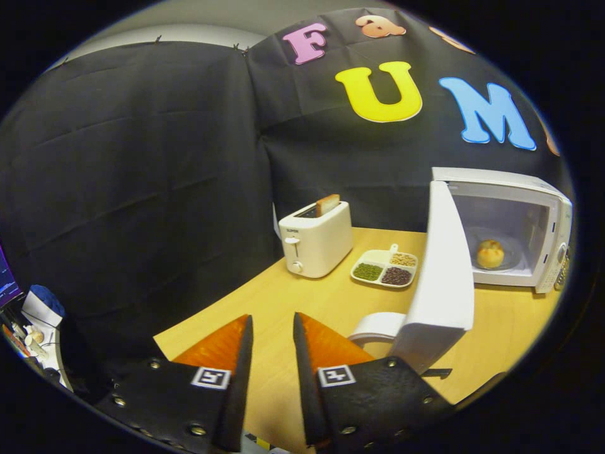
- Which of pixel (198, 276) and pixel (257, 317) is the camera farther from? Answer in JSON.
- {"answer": "pixel (198, 276)"}
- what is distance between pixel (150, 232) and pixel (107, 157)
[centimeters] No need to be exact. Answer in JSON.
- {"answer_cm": 35}
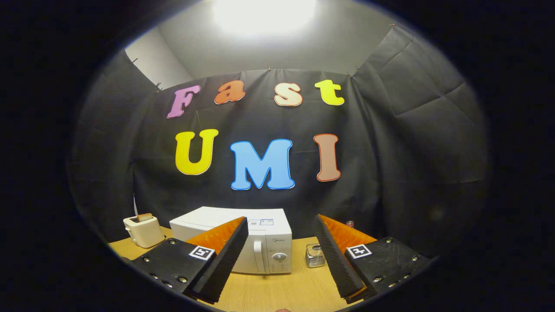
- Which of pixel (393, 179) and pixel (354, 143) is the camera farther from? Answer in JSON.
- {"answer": "pixel (354, 143)"}
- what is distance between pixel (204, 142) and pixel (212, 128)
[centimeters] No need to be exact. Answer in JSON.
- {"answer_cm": 11}
